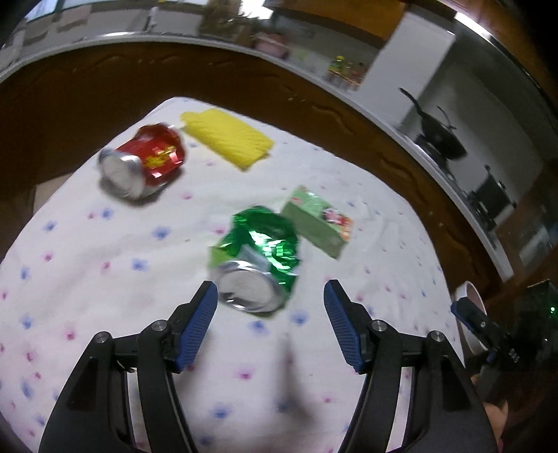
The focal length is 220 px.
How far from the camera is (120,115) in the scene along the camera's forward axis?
805 millimetres

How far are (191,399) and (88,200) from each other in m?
0.207

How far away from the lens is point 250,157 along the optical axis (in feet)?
0.994

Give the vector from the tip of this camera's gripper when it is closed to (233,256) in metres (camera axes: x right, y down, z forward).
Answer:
(-0.027, -0.014, 0.036)

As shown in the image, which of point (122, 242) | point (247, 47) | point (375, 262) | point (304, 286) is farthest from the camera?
point (247, 47)

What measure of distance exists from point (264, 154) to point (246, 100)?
1.147 metres

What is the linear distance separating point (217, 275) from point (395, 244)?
32.3 centimetres

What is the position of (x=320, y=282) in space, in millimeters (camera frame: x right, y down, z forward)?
(55, 56, 219)

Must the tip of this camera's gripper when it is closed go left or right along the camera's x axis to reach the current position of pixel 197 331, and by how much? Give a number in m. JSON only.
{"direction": "left", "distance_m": 0.032}

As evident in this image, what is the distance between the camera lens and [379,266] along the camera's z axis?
0.918ft

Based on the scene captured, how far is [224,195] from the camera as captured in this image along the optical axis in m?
0.244

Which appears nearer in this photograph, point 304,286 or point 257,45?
point 304,286

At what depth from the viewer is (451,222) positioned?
67.4 centimetres

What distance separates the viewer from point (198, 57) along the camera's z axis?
0.857m

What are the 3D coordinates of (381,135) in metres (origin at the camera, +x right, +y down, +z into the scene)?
(0.502, -0.419, 0.798)

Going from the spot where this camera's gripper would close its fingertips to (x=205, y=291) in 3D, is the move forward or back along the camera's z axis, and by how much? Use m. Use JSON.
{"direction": "back", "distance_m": 0.025}

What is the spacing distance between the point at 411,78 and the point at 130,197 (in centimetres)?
135.5

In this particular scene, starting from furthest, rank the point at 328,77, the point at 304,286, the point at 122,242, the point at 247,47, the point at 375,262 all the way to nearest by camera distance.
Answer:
1. the point at 247,47
2. the point at 328,77
3. the point at 375,262
4. the point at 304,286
5. the point at 122,242

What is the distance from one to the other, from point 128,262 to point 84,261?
4.4 cm

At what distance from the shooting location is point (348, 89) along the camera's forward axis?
1098 mm

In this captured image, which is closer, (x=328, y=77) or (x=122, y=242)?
(x=122, y=242)

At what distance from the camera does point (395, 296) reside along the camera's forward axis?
0.828ft

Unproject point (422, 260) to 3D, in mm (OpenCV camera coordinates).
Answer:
(310, 63, 350)

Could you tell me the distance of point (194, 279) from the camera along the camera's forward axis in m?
0.169

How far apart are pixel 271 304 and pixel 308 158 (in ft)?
1.047

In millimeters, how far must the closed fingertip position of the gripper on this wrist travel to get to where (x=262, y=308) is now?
45

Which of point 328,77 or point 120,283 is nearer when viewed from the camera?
point 120,283
